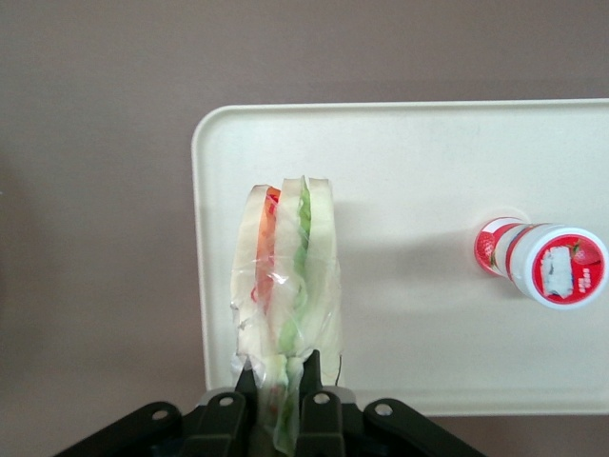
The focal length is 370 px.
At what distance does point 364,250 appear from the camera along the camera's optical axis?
0.311 meters

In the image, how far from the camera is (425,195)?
305 mm

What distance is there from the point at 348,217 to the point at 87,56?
0.822 feet

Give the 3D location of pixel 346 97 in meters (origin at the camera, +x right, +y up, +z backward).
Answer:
(0.032, 0.111, -0.299)

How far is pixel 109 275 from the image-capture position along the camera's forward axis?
0.322m

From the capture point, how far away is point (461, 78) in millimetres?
295

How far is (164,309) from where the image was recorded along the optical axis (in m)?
0.326

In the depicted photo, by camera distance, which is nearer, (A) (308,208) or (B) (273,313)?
(B) (273,313)

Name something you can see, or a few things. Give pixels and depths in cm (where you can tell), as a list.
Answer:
- clear-wrapped sandwich (285, 286)
- tray (418, 182): 30.4 cm

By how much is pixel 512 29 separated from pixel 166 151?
0.296 meters

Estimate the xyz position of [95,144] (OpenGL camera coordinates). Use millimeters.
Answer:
(-177, 75, -307)

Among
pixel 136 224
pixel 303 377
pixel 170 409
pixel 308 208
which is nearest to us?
pixel 170 409

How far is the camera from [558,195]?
0.992 feet

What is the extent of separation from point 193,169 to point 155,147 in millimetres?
40

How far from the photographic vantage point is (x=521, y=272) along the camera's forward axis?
23.4cm

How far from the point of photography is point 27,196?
314 mm

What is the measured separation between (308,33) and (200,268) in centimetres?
21.0

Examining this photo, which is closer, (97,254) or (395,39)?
(395,39)
